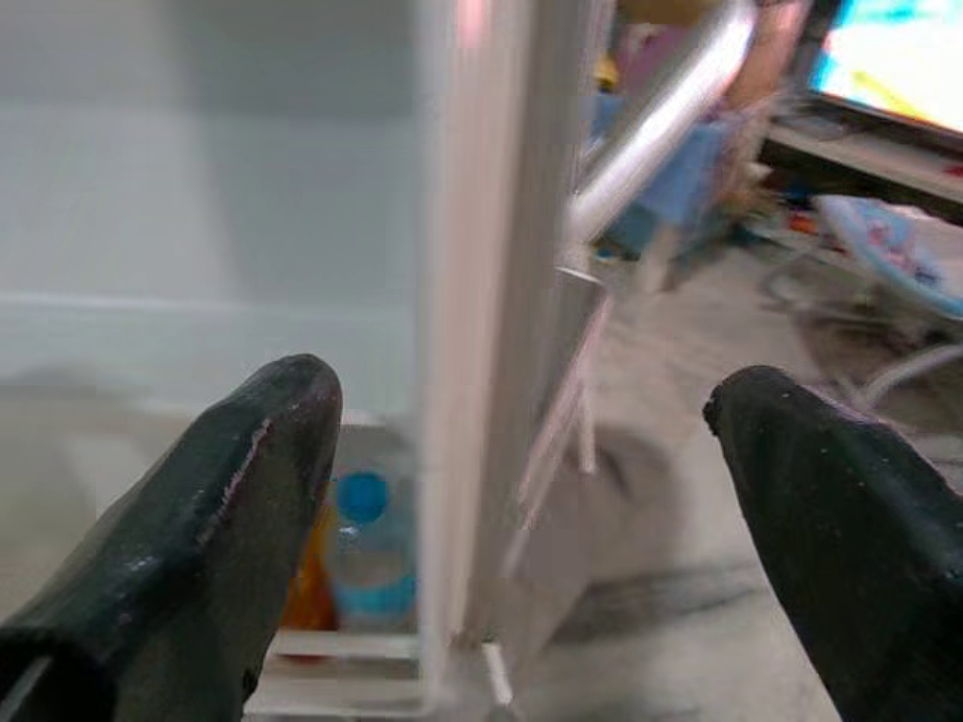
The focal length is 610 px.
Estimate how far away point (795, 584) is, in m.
0.080
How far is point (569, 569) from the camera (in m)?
0.926
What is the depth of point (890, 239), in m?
1.249
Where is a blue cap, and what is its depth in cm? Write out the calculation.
Position in the image: (352, 492)
Edges: (337, 497), (387, 497)
Span in the image = 387 - 337 = 50 px
True span ≈ 3.1 cm
Distance = focal length * true span / span in the image = 610 * 3.1 / 50 = 37.8 cm
